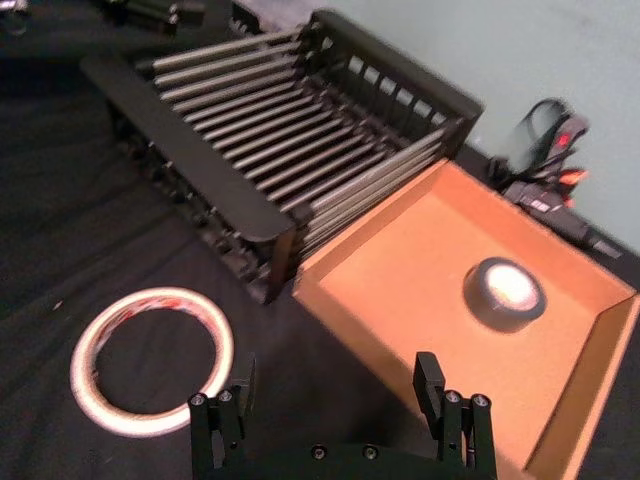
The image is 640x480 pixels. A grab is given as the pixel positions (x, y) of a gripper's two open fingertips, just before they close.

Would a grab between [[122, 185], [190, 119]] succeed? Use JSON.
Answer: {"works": true}

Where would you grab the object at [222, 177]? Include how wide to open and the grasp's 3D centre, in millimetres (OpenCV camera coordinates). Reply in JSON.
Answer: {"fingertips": [[106, 164], [206, 135]], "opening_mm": 76, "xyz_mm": [-120, -71, 287]}

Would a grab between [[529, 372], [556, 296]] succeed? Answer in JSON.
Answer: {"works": false, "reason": "slips"}

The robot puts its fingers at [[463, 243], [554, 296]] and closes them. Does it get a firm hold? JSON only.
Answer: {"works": false, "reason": "slips"}

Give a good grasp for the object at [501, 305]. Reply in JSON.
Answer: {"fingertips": [[460, 266], [538, 336]]}

